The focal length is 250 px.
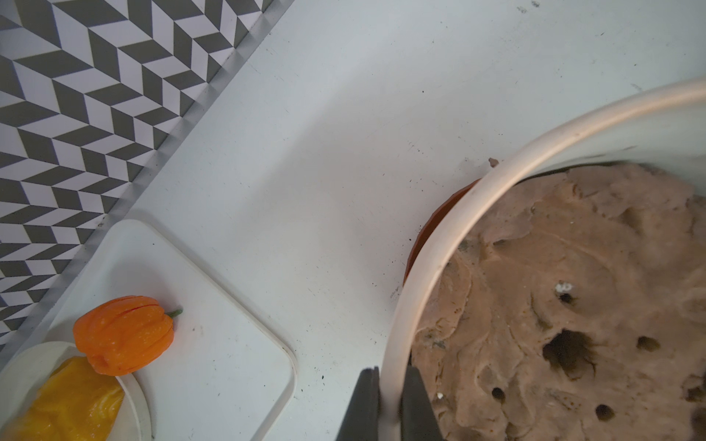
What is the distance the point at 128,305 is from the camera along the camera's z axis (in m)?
0.227

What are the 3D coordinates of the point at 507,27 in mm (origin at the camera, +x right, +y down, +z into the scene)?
(126, -170, 220)

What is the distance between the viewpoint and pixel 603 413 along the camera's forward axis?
10.8 centimetres

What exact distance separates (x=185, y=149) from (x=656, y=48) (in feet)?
1.480

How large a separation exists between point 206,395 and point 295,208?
0.663ft

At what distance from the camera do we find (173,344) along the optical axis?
0.842 feet

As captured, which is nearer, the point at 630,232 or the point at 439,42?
the point at 630,232

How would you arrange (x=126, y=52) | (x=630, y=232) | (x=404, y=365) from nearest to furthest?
(x=404, y=365)
(x=630, y=232)
(x=126, y=52)

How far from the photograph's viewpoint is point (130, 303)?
22.8cm

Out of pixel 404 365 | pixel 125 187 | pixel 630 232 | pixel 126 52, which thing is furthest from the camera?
pixel 125 187

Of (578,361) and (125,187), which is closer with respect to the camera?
(578,361)

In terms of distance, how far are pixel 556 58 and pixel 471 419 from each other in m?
0.270

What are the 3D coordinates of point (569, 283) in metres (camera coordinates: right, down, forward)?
(0.092, 0.023, 0.111)

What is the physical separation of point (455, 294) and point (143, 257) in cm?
32.5

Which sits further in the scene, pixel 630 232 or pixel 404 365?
pixel 630 232

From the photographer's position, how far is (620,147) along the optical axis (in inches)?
3.91

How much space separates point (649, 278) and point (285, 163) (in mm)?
260

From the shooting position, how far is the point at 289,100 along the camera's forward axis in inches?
9.93

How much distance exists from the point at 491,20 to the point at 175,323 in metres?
0.414

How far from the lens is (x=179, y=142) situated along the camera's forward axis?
28.7 centimetres

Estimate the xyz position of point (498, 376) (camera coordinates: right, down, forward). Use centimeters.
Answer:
(6.0, 6.1, 11.0)

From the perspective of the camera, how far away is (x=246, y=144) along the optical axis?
258mm

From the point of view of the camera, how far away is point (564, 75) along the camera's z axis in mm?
213
